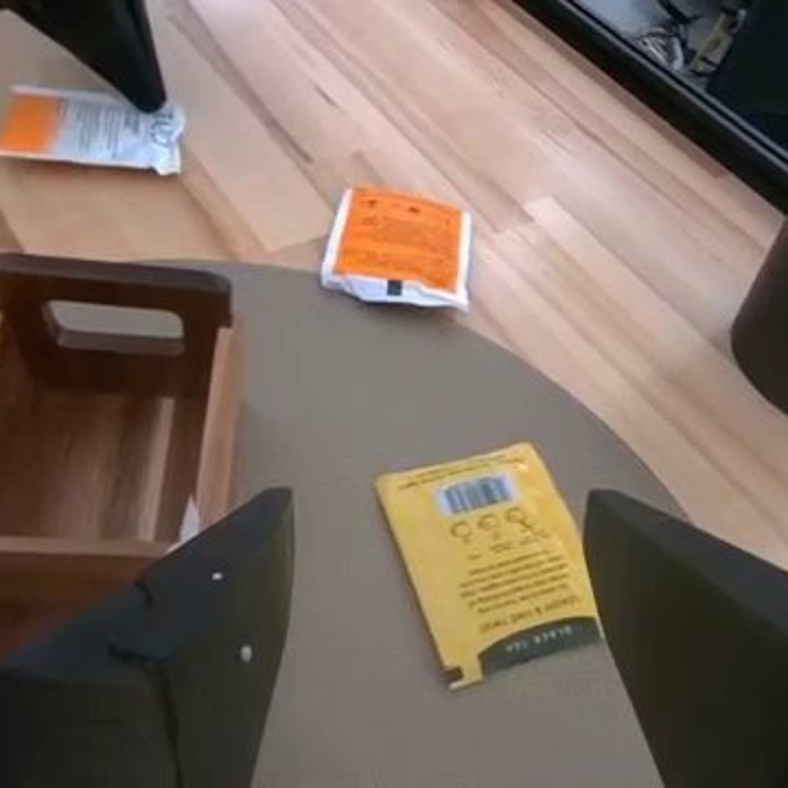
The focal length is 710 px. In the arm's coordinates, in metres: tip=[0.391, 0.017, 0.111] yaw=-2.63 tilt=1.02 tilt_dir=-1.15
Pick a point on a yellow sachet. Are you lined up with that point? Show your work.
Yellow sachet: at (482, 524)
Where the gripper would land if lowered vertically: (354, 718)
Gap right in the picture ≈ 0.042 m
Gap up in the picture ≈ 0.064 m
Picture right, in the arm's axes = (cos(yaw), sin(yaw)) = (cos(-2.63), sin(-2.63)) = (-0.872, -0.490)
Picture up, in the arm's axes = (-sin(yaw), cos(yaw)) = (0.490, -0.872)
Move = gap right × picture right + gap up × picture up = 0.042 × (-0.872, -0.490) + 0.064 × (0.490, -0.872) = (-0.005, -0.076) m
Goal = tip + move = (0.391, 0.017) + (-0.005, -0.076) = (0.386, -0.059) m
Length of the move = √((-0.005)² + (-0.076)²) = 0.076 m
Lined up (within 0.02 m)? 0.076 ≥ 0.02, so no
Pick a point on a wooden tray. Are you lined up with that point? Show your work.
Wooden tray: at (84, 427)
Where the gripper would land if lowered vertically: (354, 718)
Gap right in the picture ≈ -0.095 m
Gap up in the picture ≈ 0.086 m
Picture right, in the arm's axes = (cos(yaw), sin(yaw)) = (cos(-2.63), sin(-2.63)) = (-0.872, -0.490)
Picture up, in the arm's axes = (-sin(yaw), cos(yaw)) = (0.490, -0.872)
Move = gap right × picture right + gap up × picture up = -0.095 × (-0.872, -0.490) + 0.086 × (0.490, -0.872) = (0.125, -0.028) m
Goal = tip + move = (0.391, 0.017) + (0.125, -0.028) = (0.516, -0.011) m
Length of the move = √(0.125² + (-0.028)²) = 0.128 m
Lined up (within 0.02 m)? 0.128 ≥ 0.02, so no
